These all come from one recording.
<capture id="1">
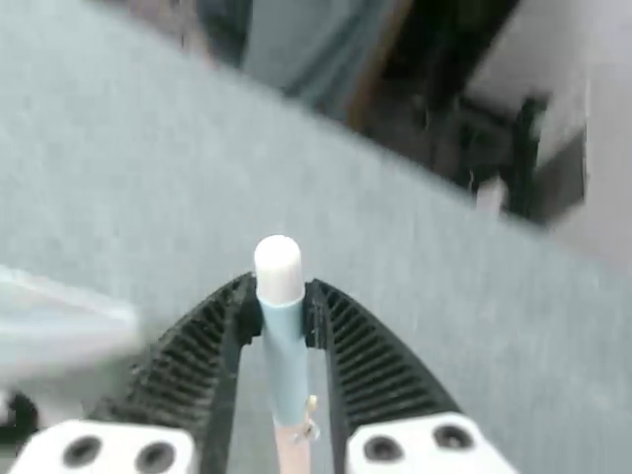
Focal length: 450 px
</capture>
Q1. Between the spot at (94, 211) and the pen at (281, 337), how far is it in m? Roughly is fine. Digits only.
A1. 0.31

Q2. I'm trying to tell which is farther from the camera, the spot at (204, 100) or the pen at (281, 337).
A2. spot at (204, 100)

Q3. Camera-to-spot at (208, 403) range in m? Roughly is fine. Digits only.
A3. 0.09

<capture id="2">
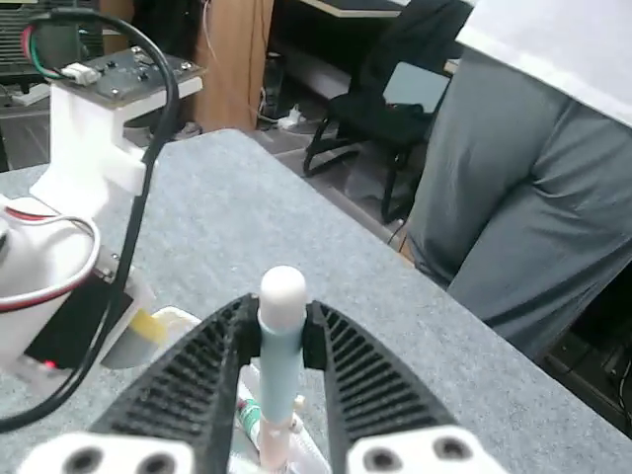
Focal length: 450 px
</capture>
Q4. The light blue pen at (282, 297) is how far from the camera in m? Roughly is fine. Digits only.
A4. 0.12

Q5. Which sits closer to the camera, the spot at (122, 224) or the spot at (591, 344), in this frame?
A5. spot at (122, 224)

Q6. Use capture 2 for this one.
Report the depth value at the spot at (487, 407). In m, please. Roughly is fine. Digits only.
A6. 0.45

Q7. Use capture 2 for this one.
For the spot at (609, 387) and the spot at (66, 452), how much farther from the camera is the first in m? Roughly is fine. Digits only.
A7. 1.36

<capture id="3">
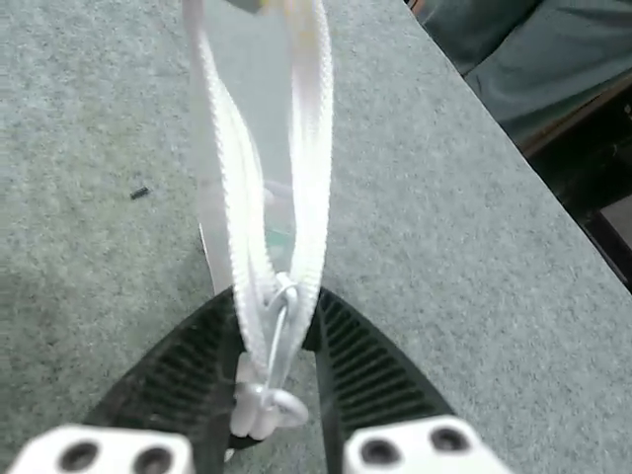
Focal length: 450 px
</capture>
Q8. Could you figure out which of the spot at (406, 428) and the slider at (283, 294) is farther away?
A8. slider at (283, 294)

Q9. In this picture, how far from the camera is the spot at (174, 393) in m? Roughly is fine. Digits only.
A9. 0.09

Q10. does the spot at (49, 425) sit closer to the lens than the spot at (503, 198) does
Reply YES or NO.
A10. YES

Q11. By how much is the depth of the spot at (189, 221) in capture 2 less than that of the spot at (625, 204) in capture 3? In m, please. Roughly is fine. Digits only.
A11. 0.87

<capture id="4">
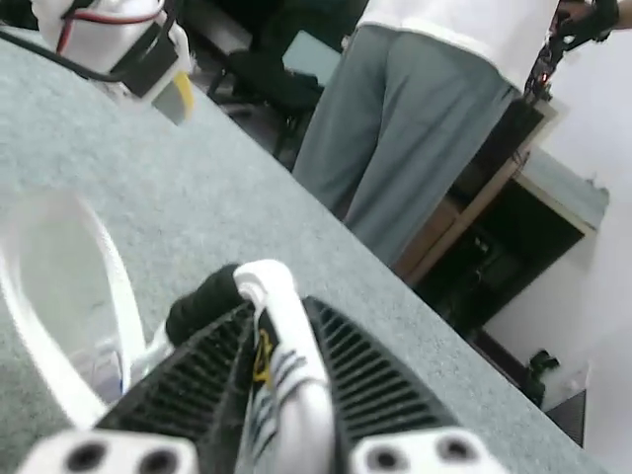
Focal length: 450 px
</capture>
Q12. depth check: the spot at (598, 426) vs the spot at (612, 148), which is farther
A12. spot at (612, 148)

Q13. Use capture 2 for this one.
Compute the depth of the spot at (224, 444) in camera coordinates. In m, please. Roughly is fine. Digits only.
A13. 0.09

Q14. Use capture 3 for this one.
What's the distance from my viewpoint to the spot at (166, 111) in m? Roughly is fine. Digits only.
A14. 0.34

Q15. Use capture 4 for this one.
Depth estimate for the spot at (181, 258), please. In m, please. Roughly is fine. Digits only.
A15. 0.47

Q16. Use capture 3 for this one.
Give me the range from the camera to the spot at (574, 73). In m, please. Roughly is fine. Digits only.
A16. 0.91

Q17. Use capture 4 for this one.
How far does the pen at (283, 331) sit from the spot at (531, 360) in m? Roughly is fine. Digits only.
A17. 1.89

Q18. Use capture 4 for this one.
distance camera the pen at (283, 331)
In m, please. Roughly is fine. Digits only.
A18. 0.11

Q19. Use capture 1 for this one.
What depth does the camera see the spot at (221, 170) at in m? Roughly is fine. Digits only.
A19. 0.44

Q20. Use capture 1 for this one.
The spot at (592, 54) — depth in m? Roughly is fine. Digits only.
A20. 1.35

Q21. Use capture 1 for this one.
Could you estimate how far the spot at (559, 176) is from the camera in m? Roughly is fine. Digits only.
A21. 1.29

